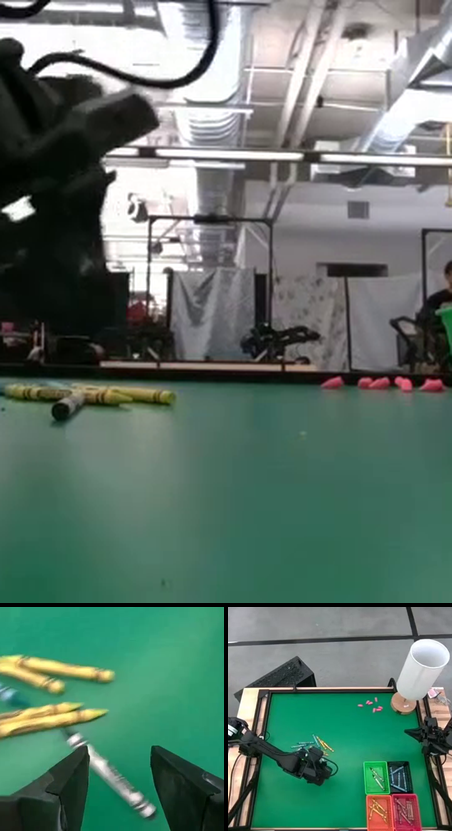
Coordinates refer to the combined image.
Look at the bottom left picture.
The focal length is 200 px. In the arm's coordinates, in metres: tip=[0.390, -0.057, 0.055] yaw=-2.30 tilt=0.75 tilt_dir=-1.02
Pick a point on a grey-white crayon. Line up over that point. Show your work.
Grey-white crayon: pixel (111, 775)
Spot straight below the gripper: (99, 768)
Gap right in the image ≈ 0.010 m
Gap up in the image ≈ -0.005 m
Image right, in the arm's axes = (cos(yaw), sin(yaw)) = (cos(-2.30), sin(-2.30)) = (-0.666, -0.746)
Image up, in the arm's axes = (-sin(yaw), cos(yaw)) = (0.746, -0.666)
Move = gap right × image right + gap up × image up = 0.010 × (-0.666, -0.746) + (-0.005) × (0.746, -0.666) = (-0.010, -0.004) m
Target = tip + move = (0.390, -0.057) + (-0.010, -0.004) = (0.380, -0.061) m
Distance to move = √((-0.010)² + (-0.004)²) = 0.011 m
Lined up before the move (within 0.02 m)? 0.011 < 0.02, so yes
